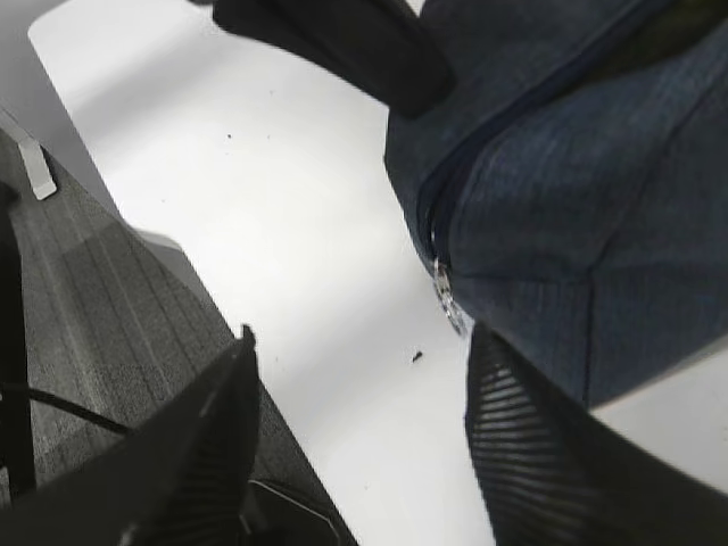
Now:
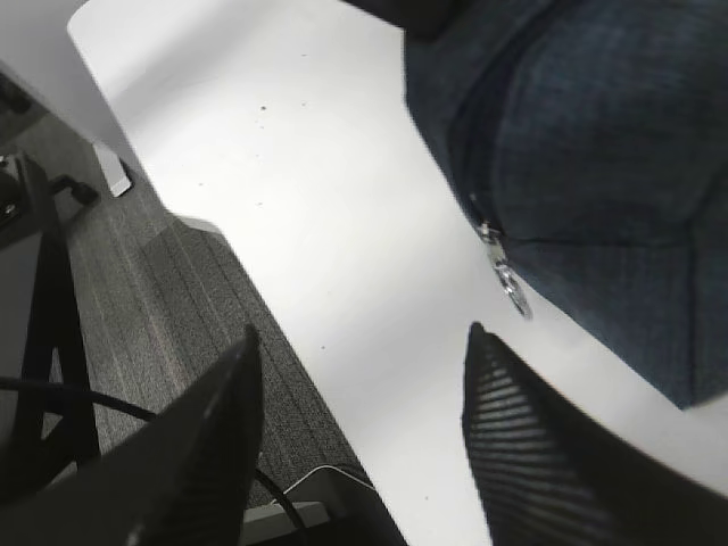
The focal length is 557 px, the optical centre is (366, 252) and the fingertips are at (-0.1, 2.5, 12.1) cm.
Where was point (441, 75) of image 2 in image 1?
[417, 147]
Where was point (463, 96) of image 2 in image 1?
[434, 166]
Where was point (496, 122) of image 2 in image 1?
[460, 190]
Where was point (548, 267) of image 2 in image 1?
[482, 297]
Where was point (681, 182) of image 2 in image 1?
[586, 242]
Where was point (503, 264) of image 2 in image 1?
[447, 292]
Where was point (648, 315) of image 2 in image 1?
[556, 337]
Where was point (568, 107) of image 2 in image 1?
[513, 187]
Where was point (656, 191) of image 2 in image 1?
[569, 247]
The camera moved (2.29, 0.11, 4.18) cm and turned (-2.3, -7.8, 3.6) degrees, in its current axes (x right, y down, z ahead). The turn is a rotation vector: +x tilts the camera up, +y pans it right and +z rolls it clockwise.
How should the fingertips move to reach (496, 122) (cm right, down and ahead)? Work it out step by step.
Match in image 1: (460, 190)
Lens distortion: small
With the camera's turn undone = (460, 190) rotated by (2.3, 7.8, -3.6) degrees = (536, 156)
Disparity in x = 536 - 496 = 40 px
Pixels from centre = 536 - 366 = 170 px
Depth = (focal length * move right - pixels from centre * move ahead) / disparity = (557 * 2.29 - 170 * 4.18) / 40 = (1275.53 - 710.6) / 40 = 564.93 / 40 = 14.1 cm
Right of the camera = (x - centre x) * depth / focal length = (496 - 366) * 14.1 / 557 = 3.3 cm
Down from the camera = (y - centre y) * depth / focal length = (122 - 252) * 14.1 / 557 = -3.3 cm
Offset = (right, down, depth) - fingertips = (3.3, -3.3, 14.1) - (-0.1, 2.5, 12.1) = (3.4, -5.8, 2.0) cm
Between the fingers? no
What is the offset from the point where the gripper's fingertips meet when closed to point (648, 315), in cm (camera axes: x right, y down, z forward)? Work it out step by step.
Match in image 1: (556, 337)
Lens distortion: small, but there's too little parallax to triangulate reliably
Estimated depth ≈ 18.3 cm
Right of the camera = (x - centre x) * depth / focal length = (648 - 366) * 18.3 / 557 = 9.3 cm
Down from the camera = (y - centre y) * depth / focal length = (315 - 252) * 18.3 / 557 = 2.1 cm
Offset = (right, down, depth) - fingertips = (9.3, 2.1, 18.3) - (-0.1, 2.5, 12.1) = (9.4, -0.4, 6.2) cm
Between the fingers? no
